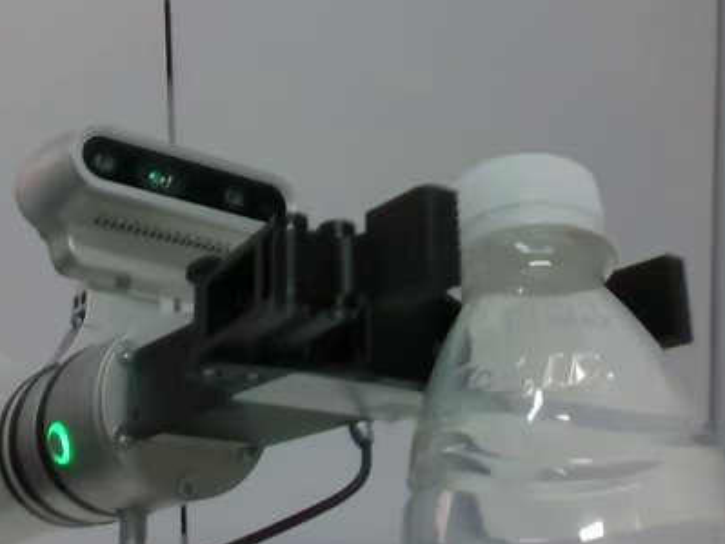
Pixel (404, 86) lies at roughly 30.5 in from the camera.
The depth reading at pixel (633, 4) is 31.8 in.
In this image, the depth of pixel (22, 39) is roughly 28.0 in.
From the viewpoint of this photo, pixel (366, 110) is 30.3 in away.
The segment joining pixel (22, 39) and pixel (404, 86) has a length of 10.2 in.
